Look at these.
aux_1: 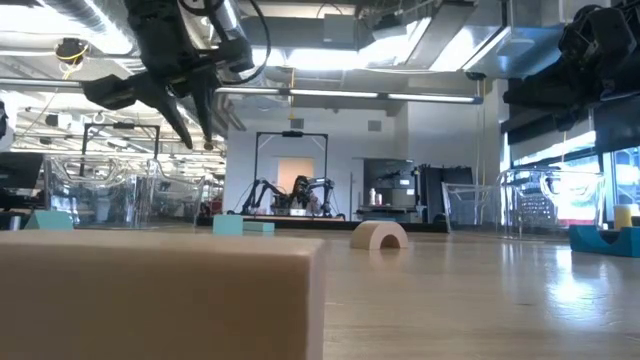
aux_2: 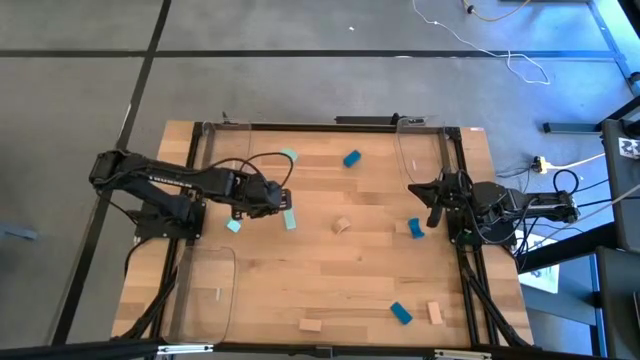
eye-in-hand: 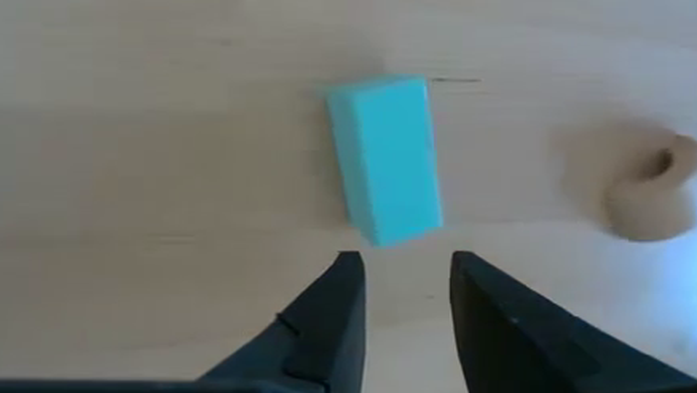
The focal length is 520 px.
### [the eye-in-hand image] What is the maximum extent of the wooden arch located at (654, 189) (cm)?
5.3

